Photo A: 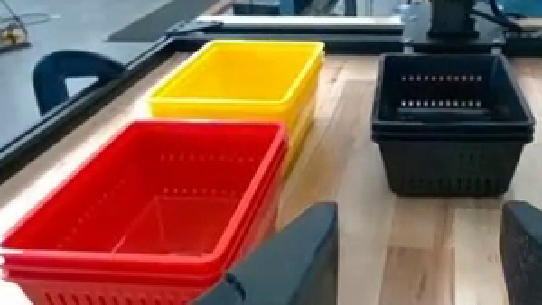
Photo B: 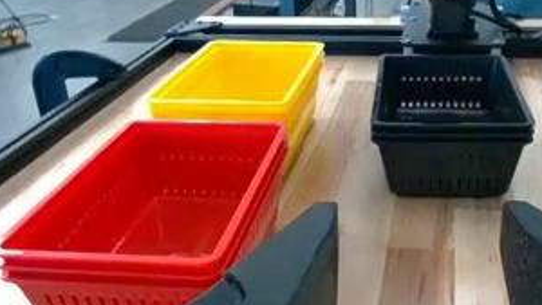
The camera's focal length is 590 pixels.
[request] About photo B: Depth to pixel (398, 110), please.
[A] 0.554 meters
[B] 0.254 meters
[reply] A
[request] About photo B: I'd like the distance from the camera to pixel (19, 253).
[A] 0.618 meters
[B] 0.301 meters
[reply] B
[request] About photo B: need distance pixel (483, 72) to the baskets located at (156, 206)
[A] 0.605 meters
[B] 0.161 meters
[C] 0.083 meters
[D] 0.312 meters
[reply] D
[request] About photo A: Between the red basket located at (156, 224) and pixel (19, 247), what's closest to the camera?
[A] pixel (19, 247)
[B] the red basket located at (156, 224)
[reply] A
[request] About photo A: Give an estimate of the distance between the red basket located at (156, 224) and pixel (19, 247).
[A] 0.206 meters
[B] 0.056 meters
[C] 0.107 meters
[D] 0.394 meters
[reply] C
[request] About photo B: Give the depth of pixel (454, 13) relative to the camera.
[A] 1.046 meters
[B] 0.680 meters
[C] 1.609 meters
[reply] B
